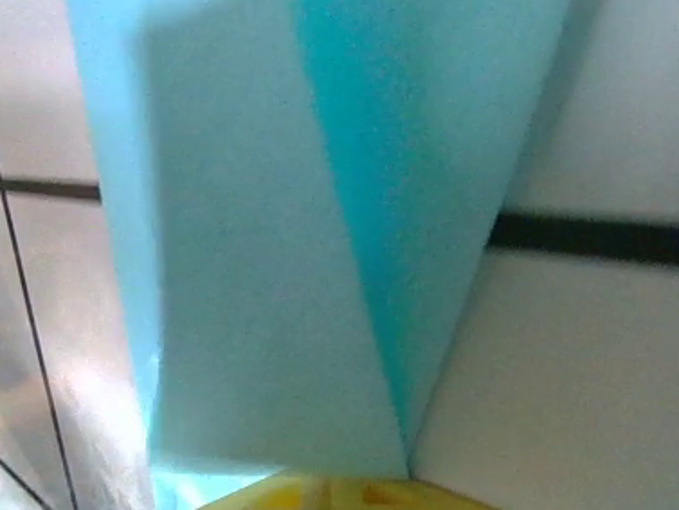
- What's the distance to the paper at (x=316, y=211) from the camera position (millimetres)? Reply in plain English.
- The paper at (x=316, y=211) is at a depth of 87 mm.
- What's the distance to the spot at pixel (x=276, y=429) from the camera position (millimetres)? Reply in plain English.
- The spot at pixel (x=276, y=429) is at a depth of 105 mm.
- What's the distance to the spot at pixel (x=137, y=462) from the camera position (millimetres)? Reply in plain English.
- The spot at pixel (x=137, y=462) is at a depth of 150 mm.
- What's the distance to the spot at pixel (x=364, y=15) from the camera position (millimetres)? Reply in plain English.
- The spot at pixel (x=364, y=15) is at a depth of 73 mm.
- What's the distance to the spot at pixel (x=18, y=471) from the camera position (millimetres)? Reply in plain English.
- The spot at pixel (x=18, y=471) is at a depth of 229 mm.
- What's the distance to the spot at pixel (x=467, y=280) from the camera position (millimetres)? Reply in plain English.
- The spot at pixel (x=467, y=280) is at a depth of 72 mm.
